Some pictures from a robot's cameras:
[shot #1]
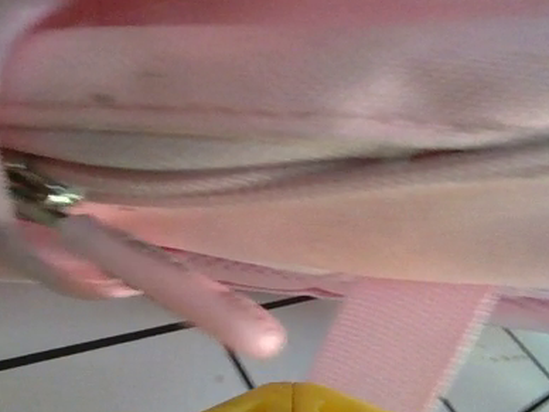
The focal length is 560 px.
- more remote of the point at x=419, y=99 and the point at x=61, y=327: The point at x=61, y=327
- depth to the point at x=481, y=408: 28.4 centimeters
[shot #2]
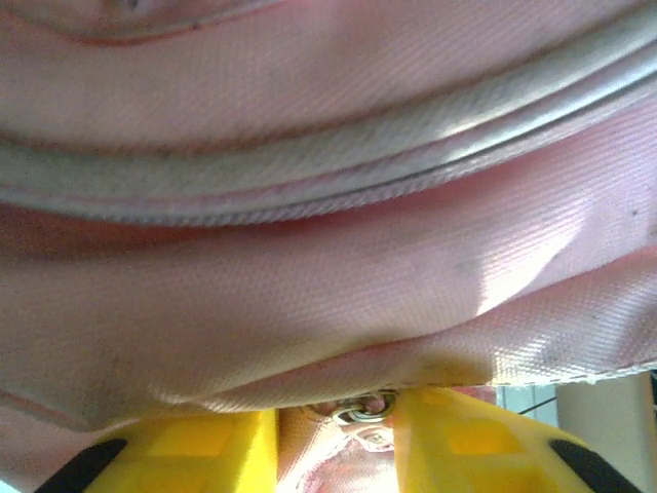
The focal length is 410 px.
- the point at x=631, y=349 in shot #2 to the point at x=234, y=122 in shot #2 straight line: 7.4 centimeters
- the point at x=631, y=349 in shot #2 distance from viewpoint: 6.8 centimeters
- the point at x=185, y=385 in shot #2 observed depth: 6.4 centimeters
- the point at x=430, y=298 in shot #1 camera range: 10.2 centimeters
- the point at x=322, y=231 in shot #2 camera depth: 6.0 centimeters
